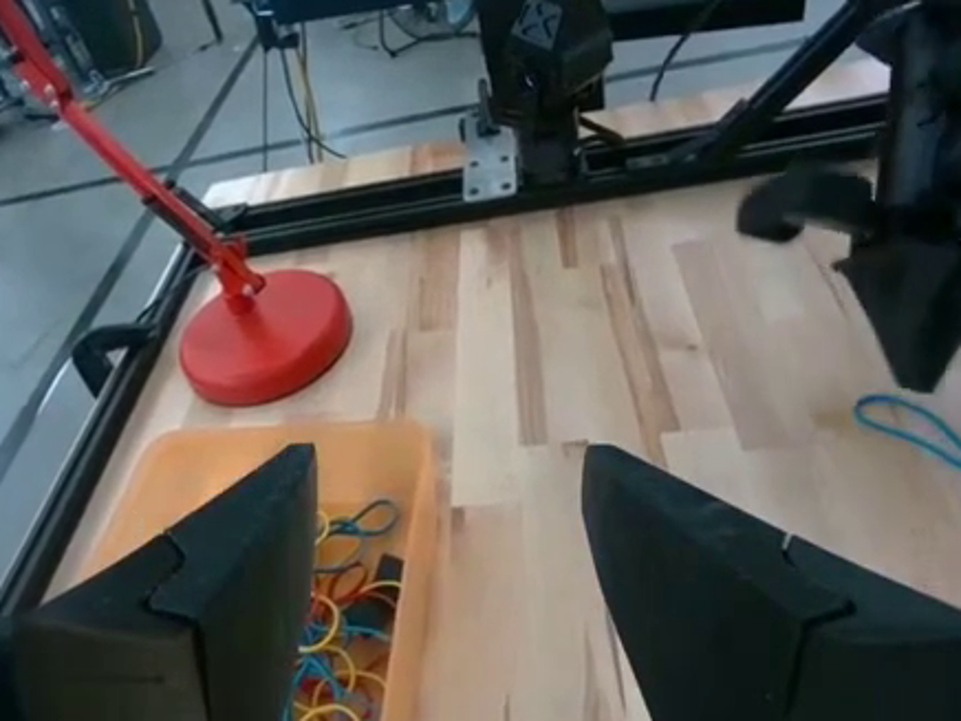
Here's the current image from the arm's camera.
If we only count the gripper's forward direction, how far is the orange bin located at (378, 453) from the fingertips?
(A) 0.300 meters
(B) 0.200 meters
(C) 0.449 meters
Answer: A
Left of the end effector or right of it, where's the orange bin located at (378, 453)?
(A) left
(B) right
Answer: A
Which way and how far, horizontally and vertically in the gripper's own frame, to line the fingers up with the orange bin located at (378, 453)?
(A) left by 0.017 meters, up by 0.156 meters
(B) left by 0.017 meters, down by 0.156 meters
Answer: B
